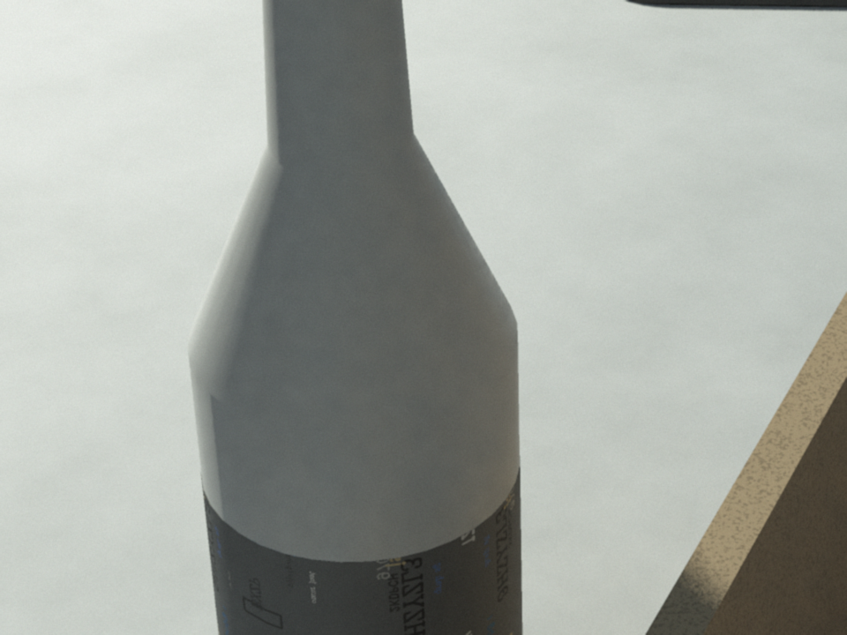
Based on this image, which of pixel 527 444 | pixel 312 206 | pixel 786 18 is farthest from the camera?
pixel 786 18

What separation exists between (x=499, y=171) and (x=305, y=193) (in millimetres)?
477

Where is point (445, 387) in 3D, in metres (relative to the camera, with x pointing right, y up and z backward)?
(0.005, -0.015, -0.500)

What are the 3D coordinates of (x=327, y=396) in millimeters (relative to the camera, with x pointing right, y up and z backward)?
(-21, -17, -495)

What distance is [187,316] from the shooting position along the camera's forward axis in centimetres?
87.7

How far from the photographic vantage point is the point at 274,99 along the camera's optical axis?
1.589 ft

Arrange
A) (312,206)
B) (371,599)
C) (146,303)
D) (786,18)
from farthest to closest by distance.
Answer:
(786,18) > (146,303) > (371,599) > (312,206)

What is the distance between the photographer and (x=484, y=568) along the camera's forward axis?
0.53 metres

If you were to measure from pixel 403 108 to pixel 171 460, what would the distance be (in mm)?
337

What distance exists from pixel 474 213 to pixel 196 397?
42.2 cm

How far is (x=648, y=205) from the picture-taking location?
0.93 metres

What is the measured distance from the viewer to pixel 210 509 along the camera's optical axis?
53.6 cm

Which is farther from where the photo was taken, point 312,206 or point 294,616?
point 294,616

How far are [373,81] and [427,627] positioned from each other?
0.13 m

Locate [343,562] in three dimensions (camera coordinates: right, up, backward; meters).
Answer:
(-0.018, -0.055, -0.516)

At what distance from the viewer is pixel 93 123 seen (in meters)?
1.01

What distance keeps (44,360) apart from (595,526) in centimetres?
22.5

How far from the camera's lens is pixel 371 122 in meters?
0.48

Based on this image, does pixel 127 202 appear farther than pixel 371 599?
Yes

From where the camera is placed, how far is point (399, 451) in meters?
0.50

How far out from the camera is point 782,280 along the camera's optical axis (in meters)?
0.88

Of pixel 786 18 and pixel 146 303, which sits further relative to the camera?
pixel 786 18

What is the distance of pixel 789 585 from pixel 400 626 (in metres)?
0.09
